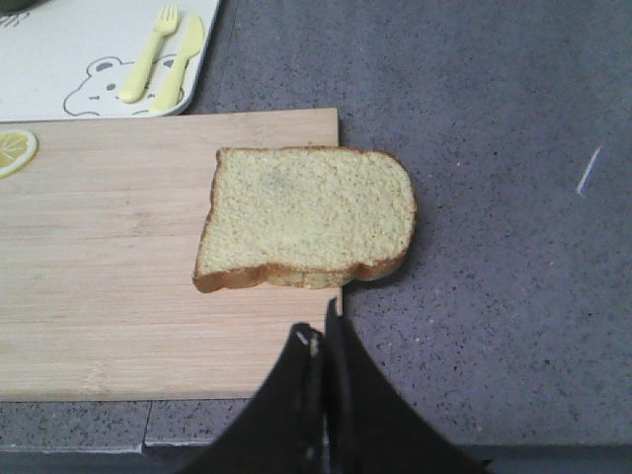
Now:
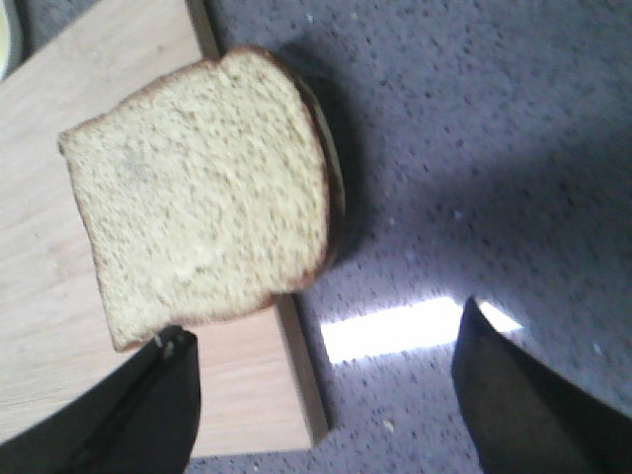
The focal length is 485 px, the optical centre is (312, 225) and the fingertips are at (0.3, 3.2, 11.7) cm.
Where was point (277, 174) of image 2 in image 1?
[384, 208]
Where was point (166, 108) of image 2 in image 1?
[318, 159]
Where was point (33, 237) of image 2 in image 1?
[122, 202]
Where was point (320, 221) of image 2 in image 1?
[406, 237]
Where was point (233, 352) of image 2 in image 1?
[292, 310]
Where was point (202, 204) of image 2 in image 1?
[324, 208]
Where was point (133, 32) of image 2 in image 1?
[293, 130]
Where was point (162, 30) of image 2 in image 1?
[315, 136]
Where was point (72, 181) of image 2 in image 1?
[216, 171]
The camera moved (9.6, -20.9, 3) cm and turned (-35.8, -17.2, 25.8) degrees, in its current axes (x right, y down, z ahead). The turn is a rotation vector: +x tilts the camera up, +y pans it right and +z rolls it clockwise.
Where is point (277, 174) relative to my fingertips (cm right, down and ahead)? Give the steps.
In image 1: (384, 208)
Lens distortion: small
With the camera's turn undone = (384, 208) rotated by (35.8, 17.2, -25.8) degrees = (483, -257)
Shift in y = -257 - 174 = -431 px
Pixels from centre = -257 - 225 = -482 px
Depth = (focal length × move down - pixels from centre × move ahead) / shift = (485 × (-20.9) - (-482) × 3) / (-431) = (-10136.5 - (-1446)) / (-431) = -8690.5 / (-431) = 20.2 cm
Right of the camera = (x - centre x) × depth / focal length = (277 - 312) × 20.2 / 485 = -1.5 cm
Down from the camera = (y - centre y) × depth / focal length = (174 - 225) × 20.2 / 485 = -2.1 cm
Offset = (right, down, depth) - fingertips = (-1.5, -2.1, 20.2) - (0.3, 3.2, 11.7) = (-1.8, -5.3, 8.5) cm
Between the fingers? no
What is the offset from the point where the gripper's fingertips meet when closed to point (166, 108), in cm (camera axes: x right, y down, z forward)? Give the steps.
In image 1: (318, 159)
Lens distortion: small
With the camera's turn undone = (318, 159) rotated by (35.8, 17.2, -25.8) degrees = (366, -274)
Shift in y = -274 - 108 = -382 px
Pixels from centre = -274 - 225 = -499 px
Depth = (focal length × move down - pixels from centre × move ahead) / shift = (485 × (-20.9) - (-499) × 3) / (-382) = (-10136.5 - (-1497)) / (-382) = -8639.5 / (-382) = 22.6 cm
Right of the camera = (x - centre x) × depth / focal length = (166 - 312) × 22.6 / 485 = -6.8 cm
Down from the camera = (y - centre y) × depth / focal length = (108 - 225) × 22.6 / 485 = -5.5 cm
Offset = (right, down, depth) - fingertips = (-6.8, -5.5, 22.6) - (0.3, 3.2, 11.7) = (-7.1, -8.7, 10.9) cm
Between the fingers? no
